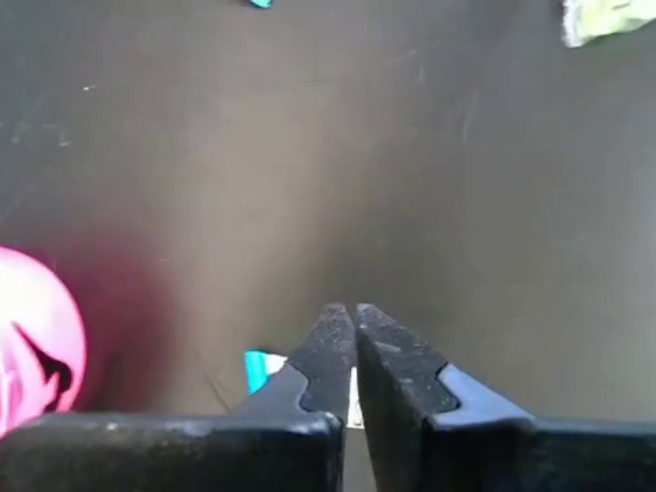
- I wonder if pixel (416,418) is further away from the camera than pixel (44,140).
= No.
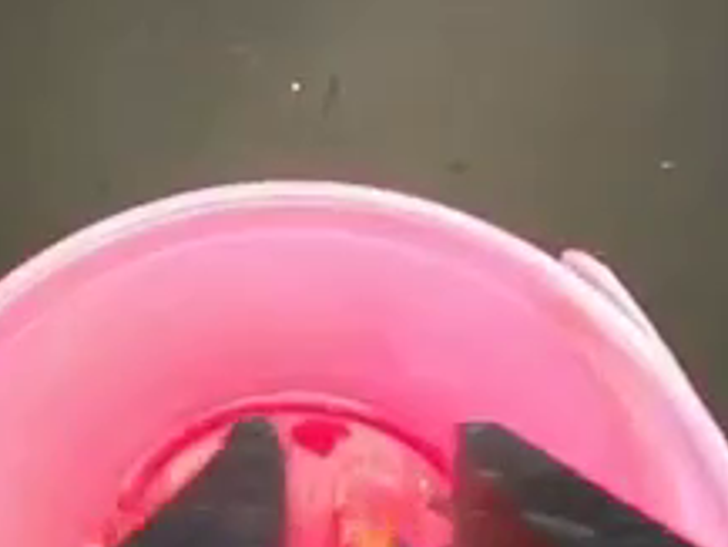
- I wonder if pixel (364,115) is further away from the camera than pixel (125,233).
= Yes.
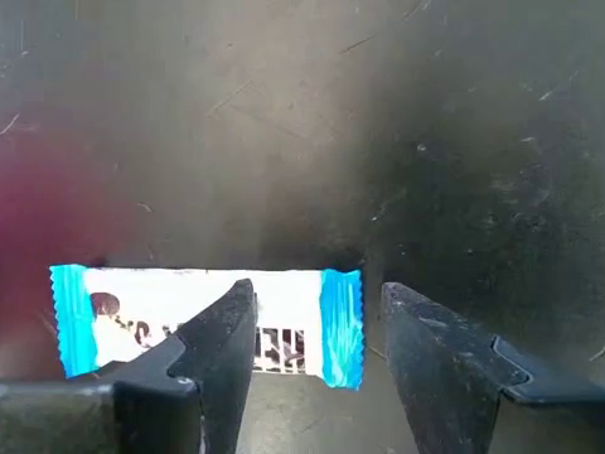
- I wonder if pixel (403,303) is further away from the camera than pixel (250,249).
= No.
